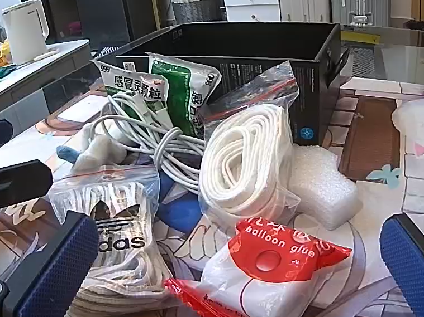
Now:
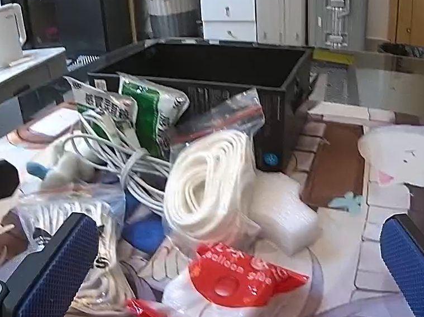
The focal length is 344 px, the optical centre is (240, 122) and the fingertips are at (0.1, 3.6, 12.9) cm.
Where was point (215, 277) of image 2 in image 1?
[256, 252]
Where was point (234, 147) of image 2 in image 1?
[270, 120]
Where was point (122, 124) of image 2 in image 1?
[153, 104]
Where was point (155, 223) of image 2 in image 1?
[190, 202]
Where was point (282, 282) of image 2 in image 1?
[325, 255]
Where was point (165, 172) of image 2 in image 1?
[199, 150]
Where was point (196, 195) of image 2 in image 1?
[233, 171]
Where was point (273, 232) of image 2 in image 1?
[313, 205]
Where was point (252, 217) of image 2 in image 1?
[292, 189]
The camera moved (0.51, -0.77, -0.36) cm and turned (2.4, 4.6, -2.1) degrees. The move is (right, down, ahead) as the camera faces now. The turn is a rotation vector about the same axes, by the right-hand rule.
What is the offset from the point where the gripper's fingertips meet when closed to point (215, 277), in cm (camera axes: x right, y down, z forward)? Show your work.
Same point in image 1: (256, 252)
Lens distortion: too large to triangulate
Depth ≈ 15.3 cm
Right of the camera ≈ -1.2 cm
Down from the camera ≈ 7.5 cm
From the fingertips = (right, down, depth) - fingertips = (-1.2, 7.5, 15.3) - (0.1, 3.6, 12.9) = (-1.3, 3.9, 2.4) cm
If I closed now, would that point be between the fingertips? no
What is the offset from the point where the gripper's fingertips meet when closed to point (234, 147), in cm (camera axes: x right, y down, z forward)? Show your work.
Same point in image 1: (270, 120)
Lens distortion: small
Without the rotation = (270, 120) rotated by (-2.4, -4.6, 2.1) degrees = (242, 135)
Shift in y = 135 - 147 = -12 px
Pixels from centre = 135 - 122 = 13 px
Depth = (focal length · move down - pixels from centre · move ahead) / shift = (344 · (-0.77) - 13 · (-0.36)) / (-12) = (-264.88 - (-4.68)) / (-12) = -260.2 / (-12) = 21.7 cm
Right of the camera = (x - centre x) · depth / focal length = (234 - 240) · 21.7 / 344 = -0.4 cm
Down from the camera = (y - centre y) · depth / focal length = (147 - 122) · 21.7 / 344 = 1.6 cm
From the fingertips = (right, down, depth) - fingertips = (-0.4, 1.6, 21.7) - (0.1, 3.6, 12.9) = (-0.5, -2.0, 8.8) cm
If I closed now, would that point be between the fingertips? no
